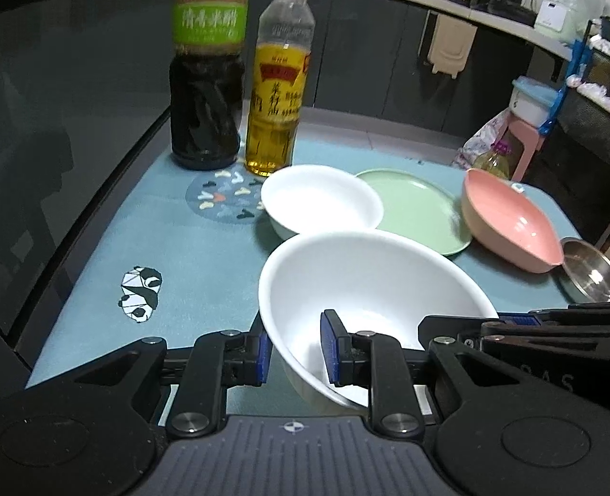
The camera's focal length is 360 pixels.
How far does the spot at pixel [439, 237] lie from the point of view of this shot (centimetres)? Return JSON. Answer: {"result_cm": 34.8}
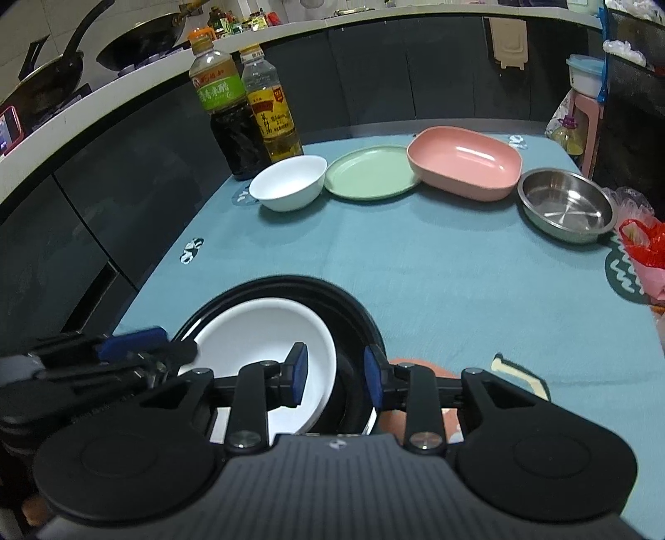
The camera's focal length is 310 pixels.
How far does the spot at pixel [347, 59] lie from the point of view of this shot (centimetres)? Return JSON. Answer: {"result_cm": 134.4}
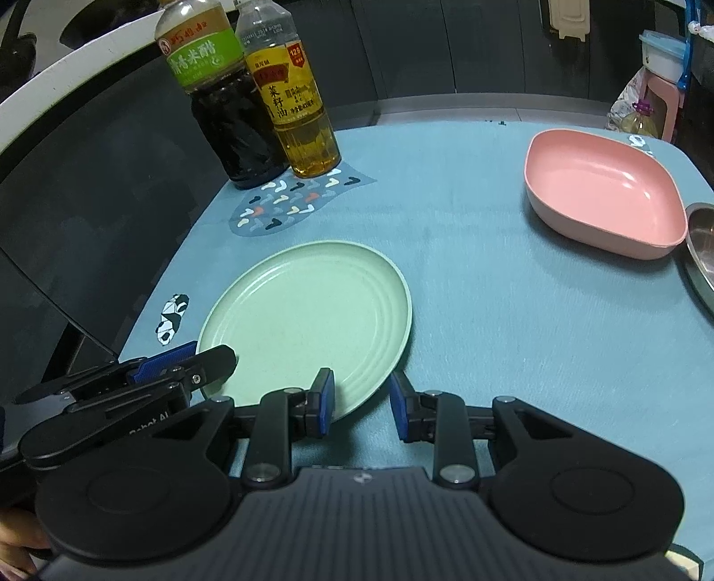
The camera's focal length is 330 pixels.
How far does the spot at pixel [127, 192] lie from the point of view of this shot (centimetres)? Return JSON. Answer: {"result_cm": 34.5}
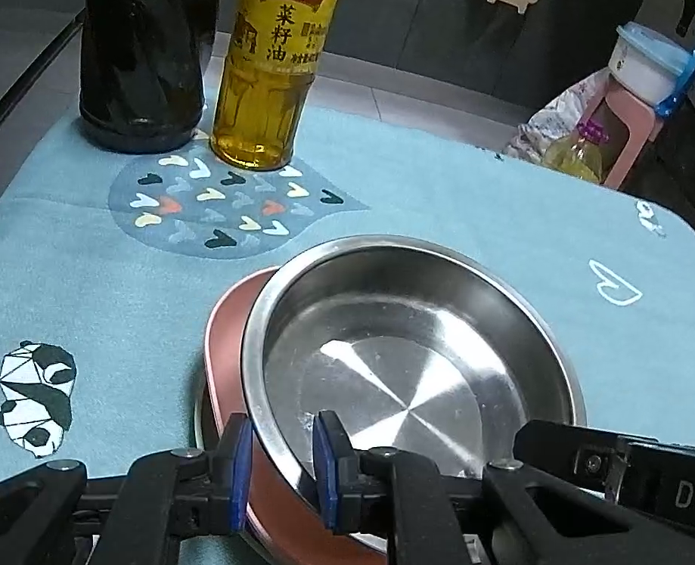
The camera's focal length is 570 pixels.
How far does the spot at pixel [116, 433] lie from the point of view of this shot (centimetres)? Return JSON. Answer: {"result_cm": 19.3}
